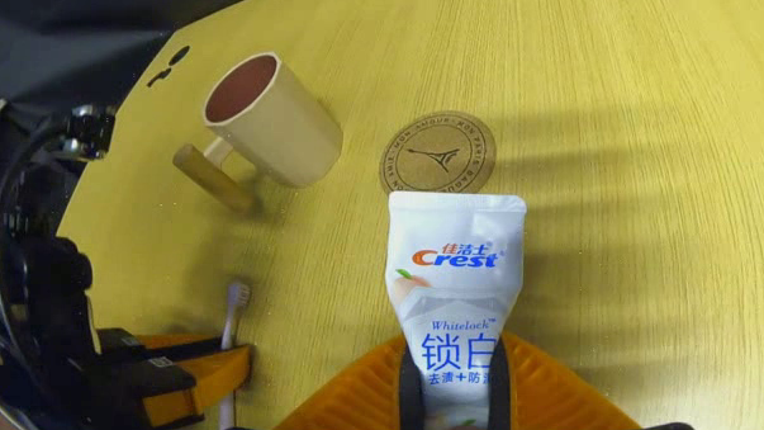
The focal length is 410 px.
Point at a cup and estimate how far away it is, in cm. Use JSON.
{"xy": [270, 121], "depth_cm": 27.4}
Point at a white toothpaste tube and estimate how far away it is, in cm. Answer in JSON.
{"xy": [455, 280], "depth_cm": 13.2}
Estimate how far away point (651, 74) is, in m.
0.283
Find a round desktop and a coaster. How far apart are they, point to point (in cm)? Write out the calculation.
Round desktop: at (703, 203), depth ≈ 21.5 cm
Coaster: at (440, 154), depth ≈ 30.5 cm
Difference in the image plane ≈ 16.8 cm
Depth difference = 30.5 - 21.5 = 9.0 cm
Distance = sqrt(difference in the image plane^2 + depth difference^2) = sqrt(16.8^2 + 9.0^2) = 19.1 cm
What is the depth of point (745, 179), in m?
0.211
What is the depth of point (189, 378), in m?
0.179
